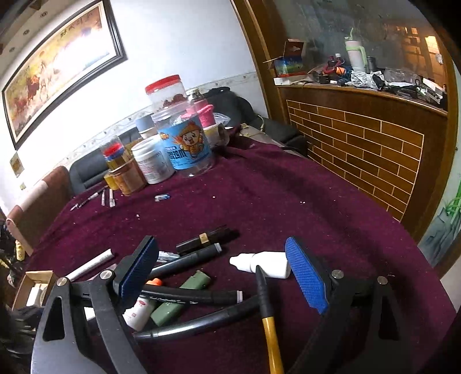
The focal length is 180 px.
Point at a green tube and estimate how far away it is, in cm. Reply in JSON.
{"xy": [199, 281], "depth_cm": 16.7}
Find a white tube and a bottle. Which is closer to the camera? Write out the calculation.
White tube: at (104, 256), depth ≈ 23.5 cm
Bottle: at (183, 137), depth ≈ 34.4 cm
Compare the depths: 23.5 < 34.4
Answer: white tube
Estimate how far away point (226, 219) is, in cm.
25.2
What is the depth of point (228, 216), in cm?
25.5
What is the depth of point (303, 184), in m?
0.234
